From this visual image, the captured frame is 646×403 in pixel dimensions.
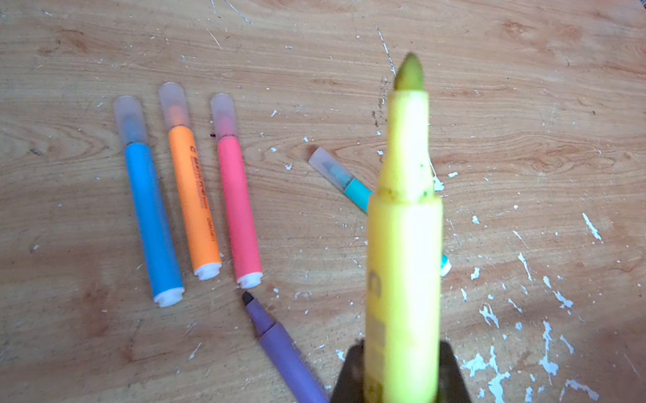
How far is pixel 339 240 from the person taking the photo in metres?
0.27

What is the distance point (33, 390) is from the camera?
0.720 feet

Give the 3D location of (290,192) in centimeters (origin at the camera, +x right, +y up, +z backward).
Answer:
(-2.1, 0.8, -28.0)

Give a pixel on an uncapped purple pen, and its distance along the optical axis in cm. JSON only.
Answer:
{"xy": [285, 362], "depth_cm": 23.0}

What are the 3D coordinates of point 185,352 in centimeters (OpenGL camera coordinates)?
(-7.4, -7.8, -23.5)

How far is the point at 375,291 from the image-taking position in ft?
0.23

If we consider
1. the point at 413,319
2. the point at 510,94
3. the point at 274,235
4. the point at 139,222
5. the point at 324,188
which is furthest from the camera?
the point at 510,94

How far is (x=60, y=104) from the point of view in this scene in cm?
27.2

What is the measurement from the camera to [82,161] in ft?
0.86

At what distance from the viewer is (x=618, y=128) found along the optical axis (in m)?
0.39

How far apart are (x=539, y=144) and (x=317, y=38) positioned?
25.4cm

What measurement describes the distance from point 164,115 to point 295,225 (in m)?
0.12

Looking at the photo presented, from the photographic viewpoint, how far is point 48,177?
0.26 metres

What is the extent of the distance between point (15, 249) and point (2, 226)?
0.61 inches

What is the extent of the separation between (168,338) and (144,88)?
0.542ft

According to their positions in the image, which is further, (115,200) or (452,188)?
(452,188)

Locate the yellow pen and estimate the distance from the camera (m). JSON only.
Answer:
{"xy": [403, 239], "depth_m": 0.066}

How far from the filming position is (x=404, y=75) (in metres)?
0.07
